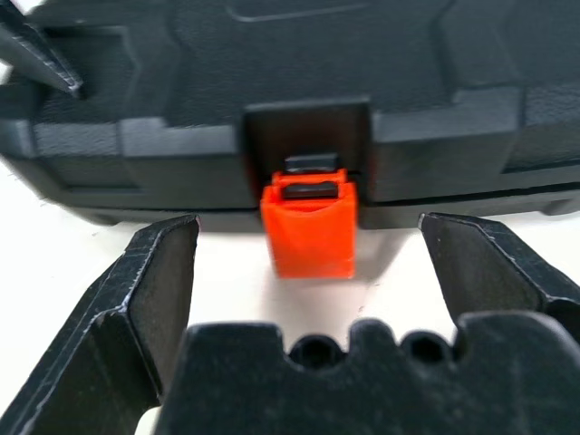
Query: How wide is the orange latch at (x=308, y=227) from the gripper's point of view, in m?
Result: 0.029m
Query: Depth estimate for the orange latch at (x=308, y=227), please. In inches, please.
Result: 4.3in
